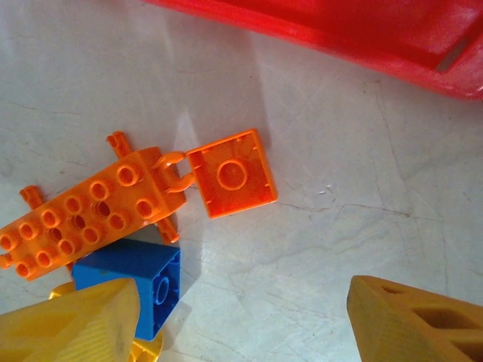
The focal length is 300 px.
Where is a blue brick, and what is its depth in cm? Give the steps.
Location: (145, 262)
Edges: (102, 248), (173, 306)
Span in pixels = √((173 − 102)² + (306 − 248)²) = 92 px
Actual span ≈ 4.6 cm
Distance from the camera = focal length × actual span / span in pixels = 300 × 4.6 / 92 = 15.0 cm
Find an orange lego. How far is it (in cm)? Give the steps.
Location: (230, 167)
Edges: (221, 140), (245, 209)
Span in pixels = √((245 − 221)² + (209 − 140)²) = 73 px
Actual span ≈ 3.1 cm
Distance from the camera = focal length × actual span / span in pixels = 300 × 3.1 / 73 = 12.7 cm
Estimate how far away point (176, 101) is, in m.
0.14
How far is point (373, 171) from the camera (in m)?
0.13
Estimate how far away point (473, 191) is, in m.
0.12
